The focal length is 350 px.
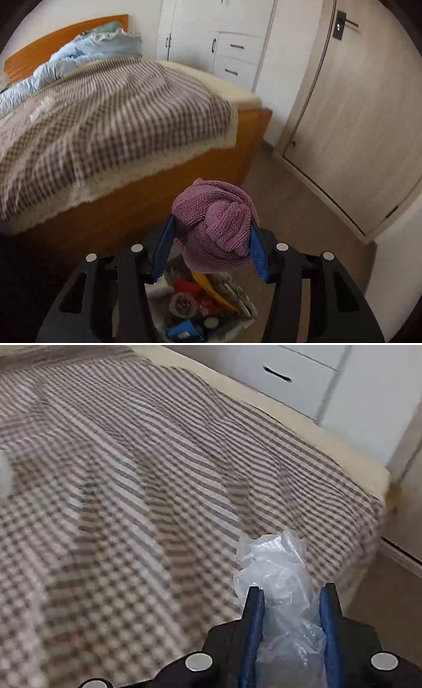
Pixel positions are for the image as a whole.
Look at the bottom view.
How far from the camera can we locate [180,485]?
435 millimetres

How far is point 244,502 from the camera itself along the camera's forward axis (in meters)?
0.428

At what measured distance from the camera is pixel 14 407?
19.49 inches

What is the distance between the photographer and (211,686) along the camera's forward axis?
0.245ft

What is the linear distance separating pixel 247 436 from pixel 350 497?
0.199 m

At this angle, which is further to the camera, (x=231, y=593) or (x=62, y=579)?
(x=231, y=593)

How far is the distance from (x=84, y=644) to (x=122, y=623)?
3.8 centimetres

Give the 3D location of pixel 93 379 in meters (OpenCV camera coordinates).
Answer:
(-0.247, -0.267, 0.634)

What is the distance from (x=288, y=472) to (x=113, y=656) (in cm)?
38.1

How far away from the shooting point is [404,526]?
3.565ft

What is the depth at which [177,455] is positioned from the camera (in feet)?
1.599

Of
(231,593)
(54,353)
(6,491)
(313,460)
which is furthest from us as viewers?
(54,353)

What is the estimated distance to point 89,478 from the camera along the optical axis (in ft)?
1.317

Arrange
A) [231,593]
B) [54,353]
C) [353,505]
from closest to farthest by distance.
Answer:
1. [231,593]
2. [353,505]
3. [54,353]

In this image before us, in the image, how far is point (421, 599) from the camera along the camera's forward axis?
39.11 inches

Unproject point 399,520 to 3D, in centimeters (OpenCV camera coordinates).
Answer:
(66.0, 1.5, 109.0)

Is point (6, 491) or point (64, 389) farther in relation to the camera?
point (64, 389)

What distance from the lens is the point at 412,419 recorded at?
93.8cm

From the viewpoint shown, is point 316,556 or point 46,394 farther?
point 46,394

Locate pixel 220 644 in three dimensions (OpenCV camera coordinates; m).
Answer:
(0.002, 0.034, 0.089)

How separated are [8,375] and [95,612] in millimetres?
581

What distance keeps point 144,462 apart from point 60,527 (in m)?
0.165

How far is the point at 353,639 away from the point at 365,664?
1.2 cm
